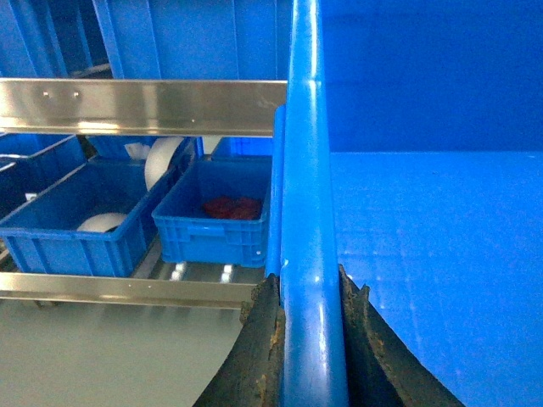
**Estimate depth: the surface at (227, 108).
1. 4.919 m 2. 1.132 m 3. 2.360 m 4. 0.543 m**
4

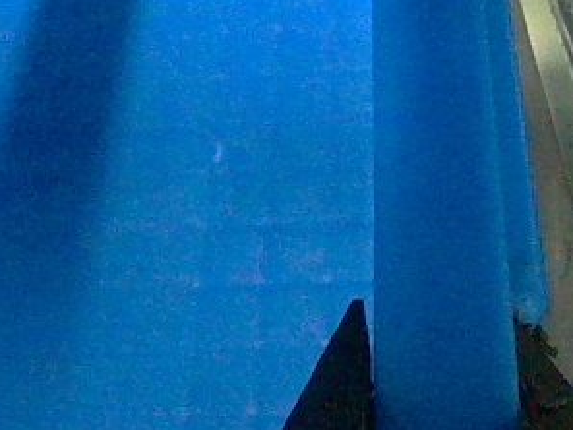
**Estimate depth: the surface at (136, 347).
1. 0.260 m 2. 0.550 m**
1

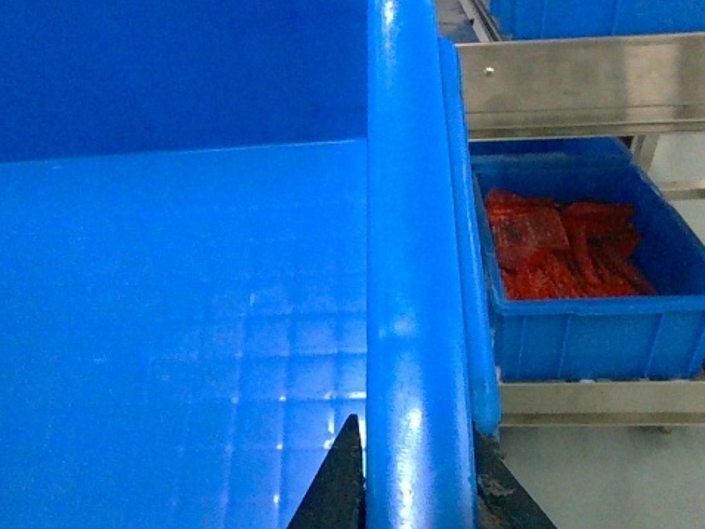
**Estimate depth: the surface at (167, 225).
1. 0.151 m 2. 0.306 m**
2

